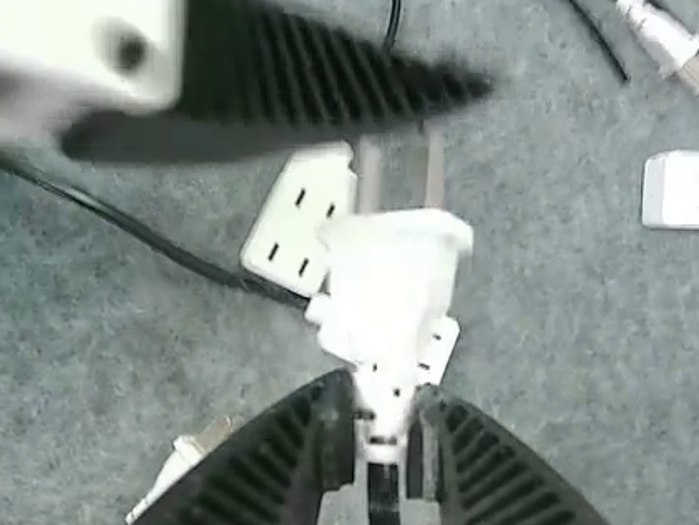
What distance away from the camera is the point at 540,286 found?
30.7cm

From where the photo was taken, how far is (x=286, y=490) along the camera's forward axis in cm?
10.1

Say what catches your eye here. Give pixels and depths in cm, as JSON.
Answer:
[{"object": "white socket", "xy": [289, 220], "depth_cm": 27.1}, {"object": "white plug", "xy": [387, 288], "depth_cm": 12.8}]

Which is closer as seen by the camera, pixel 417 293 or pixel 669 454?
pixel 417 293

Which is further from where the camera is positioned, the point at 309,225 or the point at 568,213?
the point at 568,213

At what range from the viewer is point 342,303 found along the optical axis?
5.20 inches

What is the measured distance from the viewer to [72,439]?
0.282 meters

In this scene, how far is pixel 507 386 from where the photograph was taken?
306 millimetres

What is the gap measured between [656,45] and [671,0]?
0.096ft

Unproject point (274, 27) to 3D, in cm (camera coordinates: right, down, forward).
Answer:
(-1.0, -3.2, 10.5)

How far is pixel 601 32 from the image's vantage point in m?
0.306

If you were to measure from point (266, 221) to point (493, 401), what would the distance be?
120 millimetres

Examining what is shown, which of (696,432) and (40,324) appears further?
(696,432)

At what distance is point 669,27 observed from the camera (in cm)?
29.5

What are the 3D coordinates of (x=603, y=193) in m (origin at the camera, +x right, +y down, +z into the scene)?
(0.108, -0.030, 0.311)

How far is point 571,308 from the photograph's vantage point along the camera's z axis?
1.018 ft

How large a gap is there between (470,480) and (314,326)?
0.190m

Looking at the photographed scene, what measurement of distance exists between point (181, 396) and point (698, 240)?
0.227 m
